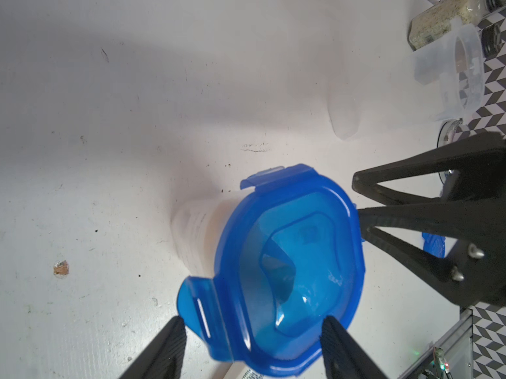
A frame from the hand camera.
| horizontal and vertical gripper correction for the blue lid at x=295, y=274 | right 1.0 inches, then up 0.4 inches |
